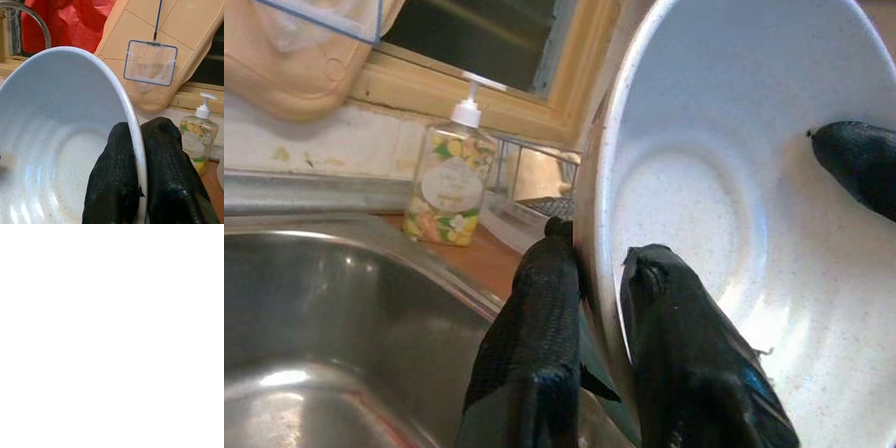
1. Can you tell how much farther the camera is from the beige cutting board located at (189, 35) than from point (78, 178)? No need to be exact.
324 millimeters
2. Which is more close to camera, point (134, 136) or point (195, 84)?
point (134, 136)
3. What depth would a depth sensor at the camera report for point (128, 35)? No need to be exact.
510 millimeters
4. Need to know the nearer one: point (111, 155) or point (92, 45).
point (111, 155)
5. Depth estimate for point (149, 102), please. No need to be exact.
517 millimeters
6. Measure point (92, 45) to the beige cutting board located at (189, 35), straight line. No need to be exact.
286 millimeters
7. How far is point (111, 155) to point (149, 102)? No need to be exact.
466 millimeters
